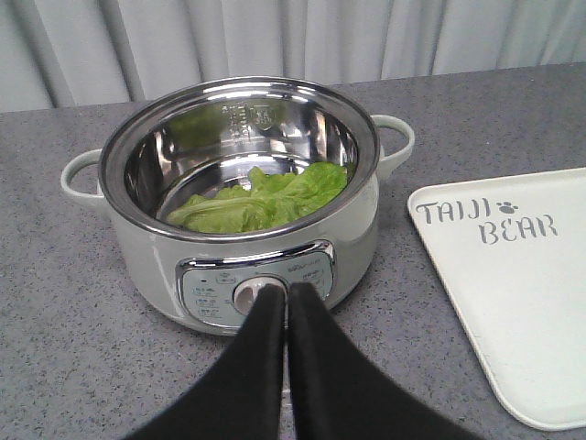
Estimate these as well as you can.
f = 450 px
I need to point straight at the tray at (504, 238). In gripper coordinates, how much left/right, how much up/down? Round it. right 23 centimetres, then down 13 centimetres
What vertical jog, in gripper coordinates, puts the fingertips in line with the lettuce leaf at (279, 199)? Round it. down 8 centimetres
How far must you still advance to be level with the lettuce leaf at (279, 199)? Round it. around 29 centimetres
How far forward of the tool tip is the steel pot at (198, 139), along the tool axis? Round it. around 37 centimetres
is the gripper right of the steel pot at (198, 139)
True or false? true
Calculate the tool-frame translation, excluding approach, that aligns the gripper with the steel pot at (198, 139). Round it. left 8 centimetres, then down 4 centimetres
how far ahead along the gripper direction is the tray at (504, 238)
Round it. around 31 centimetres
